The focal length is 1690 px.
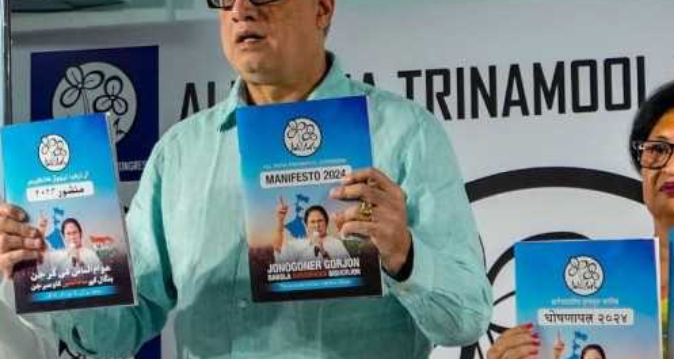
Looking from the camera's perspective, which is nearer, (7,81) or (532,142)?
(7,81)

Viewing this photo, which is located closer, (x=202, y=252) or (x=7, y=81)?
(x=202, y=252)

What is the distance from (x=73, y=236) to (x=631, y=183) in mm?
2269

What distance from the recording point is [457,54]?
4516 mm

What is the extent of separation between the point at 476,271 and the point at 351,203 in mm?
221

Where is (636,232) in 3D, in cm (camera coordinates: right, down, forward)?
(77, 14, 441)

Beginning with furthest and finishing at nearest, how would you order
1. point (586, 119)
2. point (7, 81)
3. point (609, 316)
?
point (586, 119)
point (7, 81)
point (609, 316)

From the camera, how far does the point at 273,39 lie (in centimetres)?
245

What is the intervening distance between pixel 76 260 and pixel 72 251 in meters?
0.02

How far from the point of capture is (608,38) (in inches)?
174

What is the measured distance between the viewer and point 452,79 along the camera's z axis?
4.51 metres

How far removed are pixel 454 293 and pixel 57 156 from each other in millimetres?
611

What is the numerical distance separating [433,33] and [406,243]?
7.54 ft

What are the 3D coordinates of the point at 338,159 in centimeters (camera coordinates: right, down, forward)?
(0, -3, 230)

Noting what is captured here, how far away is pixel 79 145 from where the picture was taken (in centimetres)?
244

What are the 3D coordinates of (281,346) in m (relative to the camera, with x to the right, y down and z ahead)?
(-0.08, 0.24, 2.42)

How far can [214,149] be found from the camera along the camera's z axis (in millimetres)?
2558

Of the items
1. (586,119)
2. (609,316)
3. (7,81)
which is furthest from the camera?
(586,119)

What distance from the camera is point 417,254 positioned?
91.1 inches

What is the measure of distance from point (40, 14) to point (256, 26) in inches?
98.1

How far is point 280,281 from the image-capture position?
2317 mm

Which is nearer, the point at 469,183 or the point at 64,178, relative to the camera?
the point at 64,178

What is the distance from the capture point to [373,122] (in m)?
2.51
